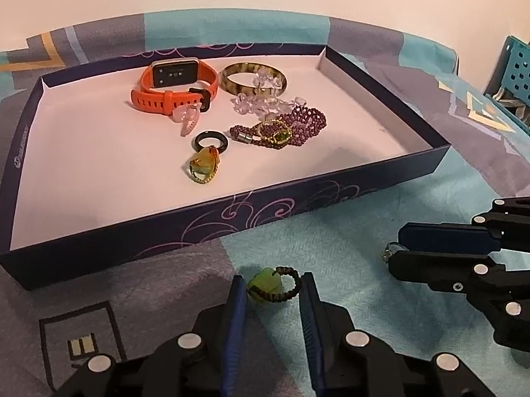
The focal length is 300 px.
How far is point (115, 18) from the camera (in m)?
0.255
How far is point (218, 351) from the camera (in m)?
0.077
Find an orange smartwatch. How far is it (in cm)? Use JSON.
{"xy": [161, 74], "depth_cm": 22.9}
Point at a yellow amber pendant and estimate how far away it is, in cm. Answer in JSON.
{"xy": [204, 164], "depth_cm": 17.2}
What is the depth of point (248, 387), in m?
0.108
